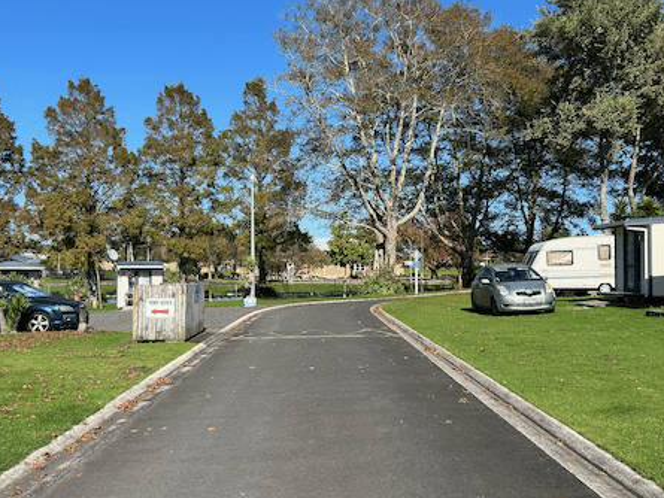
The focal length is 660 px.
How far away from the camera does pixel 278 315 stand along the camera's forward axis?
2799 centimetres

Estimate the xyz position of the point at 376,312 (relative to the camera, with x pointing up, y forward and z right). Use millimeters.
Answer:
(-2724, 28278, 1911)

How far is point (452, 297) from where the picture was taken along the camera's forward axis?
3918cm

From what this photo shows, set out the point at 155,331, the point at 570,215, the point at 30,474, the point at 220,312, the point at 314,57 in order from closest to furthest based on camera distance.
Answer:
the point at 30,474 < the point at 155,331 < the point at 220,312 < the point at 314,57 < the point at 570,215

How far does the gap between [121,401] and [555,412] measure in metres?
5.61

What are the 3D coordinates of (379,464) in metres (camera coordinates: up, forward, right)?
(-1.93, 5.89, 0.43)

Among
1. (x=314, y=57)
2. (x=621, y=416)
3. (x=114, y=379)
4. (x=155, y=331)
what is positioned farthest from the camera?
(x=314, y=57)

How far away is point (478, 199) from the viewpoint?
54.4 m

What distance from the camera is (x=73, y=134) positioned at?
43.2 metres

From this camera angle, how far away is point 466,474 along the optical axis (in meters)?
5.58

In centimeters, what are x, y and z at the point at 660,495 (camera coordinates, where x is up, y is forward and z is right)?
(-180, 481, 239)

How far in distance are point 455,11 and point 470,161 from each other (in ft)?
43.0

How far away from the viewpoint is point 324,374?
36.4 feet

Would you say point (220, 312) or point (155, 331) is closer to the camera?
point (155, 331)

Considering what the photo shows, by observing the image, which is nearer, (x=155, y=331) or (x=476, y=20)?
(x=155, y=331)

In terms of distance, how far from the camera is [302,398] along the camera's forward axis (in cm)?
901

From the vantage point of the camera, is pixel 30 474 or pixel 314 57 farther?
pixel 314 57

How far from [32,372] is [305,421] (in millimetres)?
6113

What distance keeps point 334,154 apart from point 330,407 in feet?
128

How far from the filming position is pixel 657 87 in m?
38.4

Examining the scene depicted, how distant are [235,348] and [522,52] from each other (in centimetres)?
3899

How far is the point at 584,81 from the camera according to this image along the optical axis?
1613 inches

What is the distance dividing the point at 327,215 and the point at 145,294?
1216 inches
